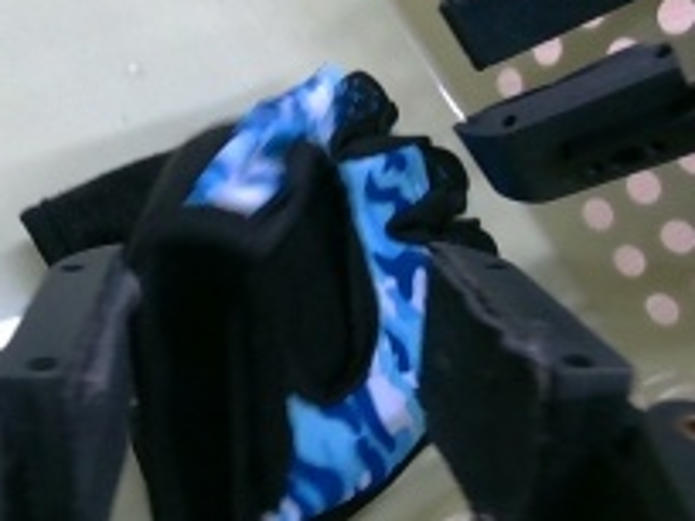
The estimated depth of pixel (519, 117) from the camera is 6 inches.
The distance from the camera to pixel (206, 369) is 5 inches.
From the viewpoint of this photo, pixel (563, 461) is 3 inches away.
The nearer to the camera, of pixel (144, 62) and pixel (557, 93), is pixel (557, 93).
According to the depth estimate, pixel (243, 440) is 5 inches from the camera.
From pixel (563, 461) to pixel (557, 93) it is 4 inches.
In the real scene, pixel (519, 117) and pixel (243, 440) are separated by 3 inches, point to point.
